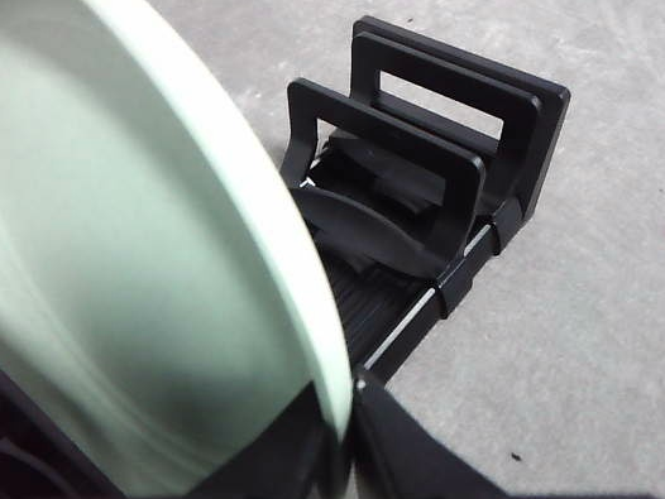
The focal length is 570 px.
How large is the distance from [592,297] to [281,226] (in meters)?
0.230

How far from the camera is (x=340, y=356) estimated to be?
0.103 metres

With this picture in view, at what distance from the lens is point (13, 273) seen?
0.581 ft

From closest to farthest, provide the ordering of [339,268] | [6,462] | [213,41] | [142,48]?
[142,48] < [6,462] < [339,268] < [213,41]

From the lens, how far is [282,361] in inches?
5.23

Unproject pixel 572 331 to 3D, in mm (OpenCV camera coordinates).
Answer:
(112, 39, 266)

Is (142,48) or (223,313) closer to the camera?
(142,48)

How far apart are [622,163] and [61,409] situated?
1.042 feet

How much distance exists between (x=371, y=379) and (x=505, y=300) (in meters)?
0.176

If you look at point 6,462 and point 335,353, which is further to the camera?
point 6,462

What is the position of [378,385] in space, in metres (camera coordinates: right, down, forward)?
(0.010, 0.029, 0.118)

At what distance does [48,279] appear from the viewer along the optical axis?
0.170m

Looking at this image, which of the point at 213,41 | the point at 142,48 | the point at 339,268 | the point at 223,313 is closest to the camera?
the point at 142,48

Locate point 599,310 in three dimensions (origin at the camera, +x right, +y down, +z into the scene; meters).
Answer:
(0.128, 0.029, 0.273)

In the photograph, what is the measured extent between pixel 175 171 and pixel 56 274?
6.5 cm

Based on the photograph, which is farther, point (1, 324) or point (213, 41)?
point (213, 41)

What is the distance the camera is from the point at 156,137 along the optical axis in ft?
0.412

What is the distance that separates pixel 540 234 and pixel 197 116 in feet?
0.847

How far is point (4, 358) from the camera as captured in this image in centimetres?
18.4

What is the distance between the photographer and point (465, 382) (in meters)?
0.254

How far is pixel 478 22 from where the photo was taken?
45.3 cm

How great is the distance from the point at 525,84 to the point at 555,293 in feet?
0.332

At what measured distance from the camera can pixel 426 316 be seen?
26.4 cm
